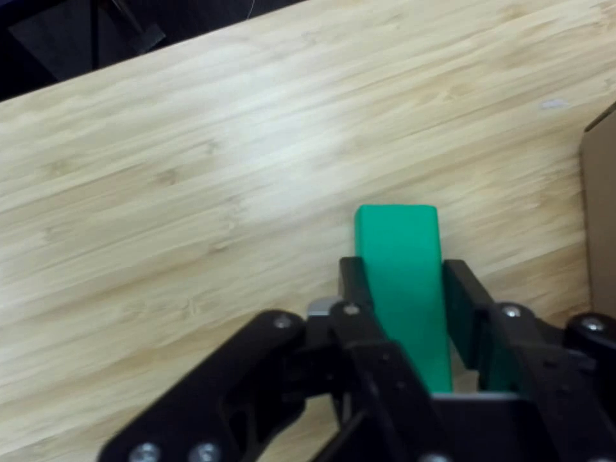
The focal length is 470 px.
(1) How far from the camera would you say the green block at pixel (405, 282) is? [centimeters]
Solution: 16.2 centimeters.
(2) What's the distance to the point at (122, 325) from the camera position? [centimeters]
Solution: 17.7 centimeters.
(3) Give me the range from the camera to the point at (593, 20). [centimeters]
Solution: 19.7 centimeters.
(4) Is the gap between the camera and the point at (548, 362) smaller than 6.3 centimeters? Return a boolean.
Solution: False
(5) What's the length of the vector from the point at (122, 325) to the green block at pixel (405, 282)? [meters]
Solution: 0.105 meters.
